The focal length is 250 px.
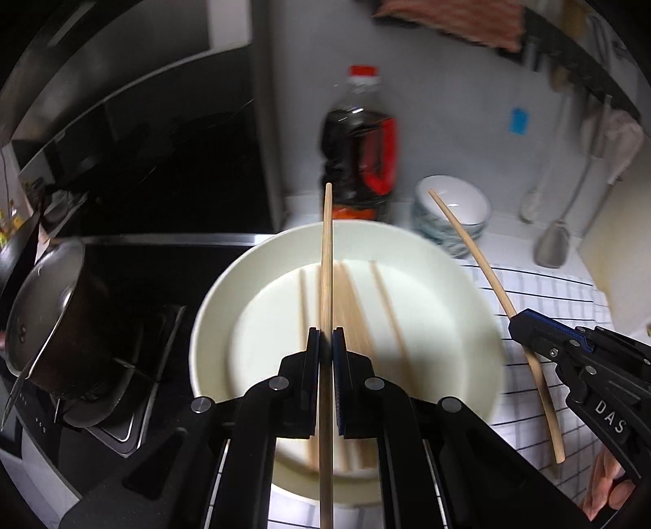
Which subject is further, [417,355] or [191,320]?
[191,320]

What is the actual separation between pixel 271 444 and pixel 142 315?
0.976ft

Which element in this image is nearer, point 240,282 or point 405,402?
point 405,402

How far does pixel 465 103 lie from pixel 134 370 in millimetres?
550

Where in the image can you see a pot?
(53, 318)

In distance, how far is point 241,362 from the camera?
0.24 metres

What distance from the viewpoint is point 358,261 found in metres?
0.32

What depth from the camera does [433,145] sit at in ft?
1.07

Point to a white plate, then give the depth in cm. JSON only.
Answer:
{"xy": [228, 293], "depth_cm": 24.9}

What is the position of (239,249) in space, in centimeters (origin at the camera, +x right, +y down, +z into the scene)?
(-13.8, -3.6, 38.3)

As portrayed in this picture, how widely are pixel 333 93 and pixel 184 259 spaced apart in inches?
13.76

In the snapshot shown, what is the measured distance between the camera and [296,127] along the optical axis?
0.33m

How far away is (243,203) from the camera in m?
0.35

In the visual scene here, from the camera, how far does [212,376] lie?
0.20m

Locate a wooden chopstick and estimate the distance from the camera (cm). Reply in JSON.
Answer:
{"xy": [326, 252], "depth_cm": 16.1}

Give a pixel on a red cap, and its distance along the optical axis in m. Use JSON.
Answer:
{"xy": [363, 71], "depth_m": 0.203}

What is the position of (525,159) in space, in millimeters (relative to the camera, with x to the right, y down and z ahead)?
(350, -197, 298)

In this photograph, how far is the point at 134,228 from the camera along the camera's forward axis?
398 mm

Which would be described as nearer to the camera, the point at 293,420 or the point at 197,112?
the point at 293,420

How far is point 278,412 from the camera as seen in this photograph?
7.0 cm

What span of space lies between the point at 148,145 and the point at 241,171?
16.4 cm
